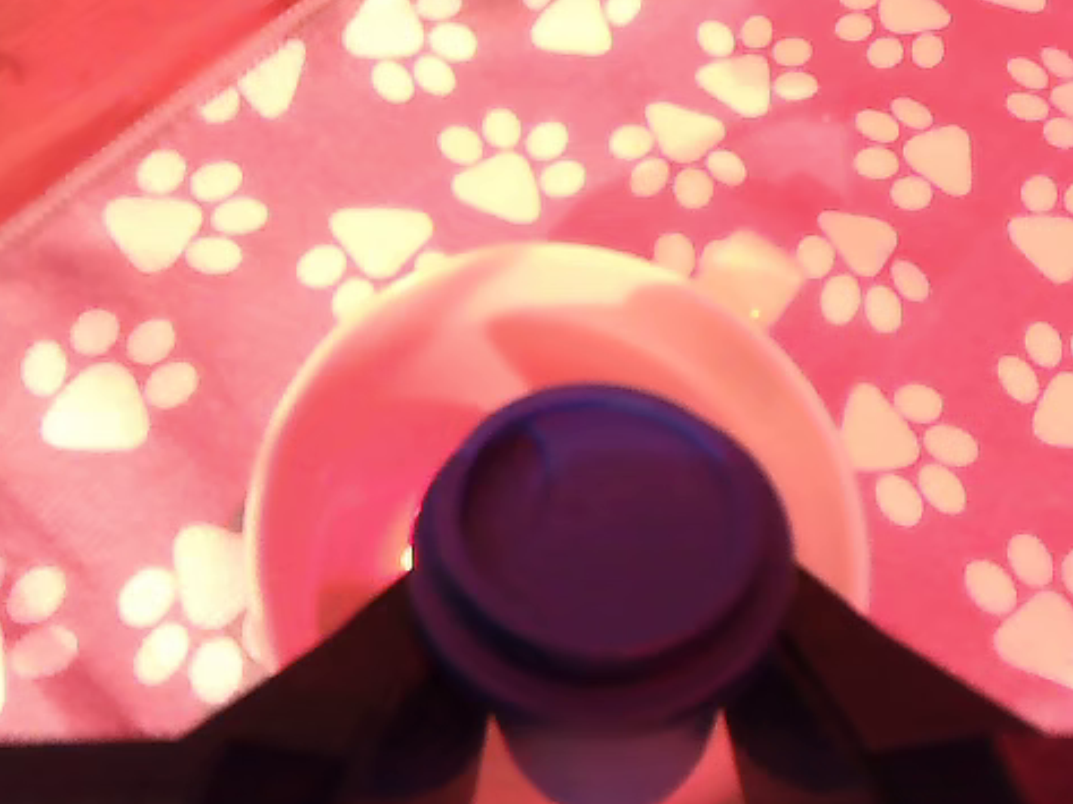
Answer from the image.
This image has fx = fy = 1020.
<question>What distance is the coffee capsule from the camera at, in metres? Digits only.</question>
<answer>0.085</answer>
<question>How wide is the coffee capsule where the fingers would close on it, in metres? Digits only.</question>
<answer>0.030</answer>
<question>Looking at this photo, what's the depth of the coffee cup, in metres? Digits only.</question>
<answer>0.141</answer>
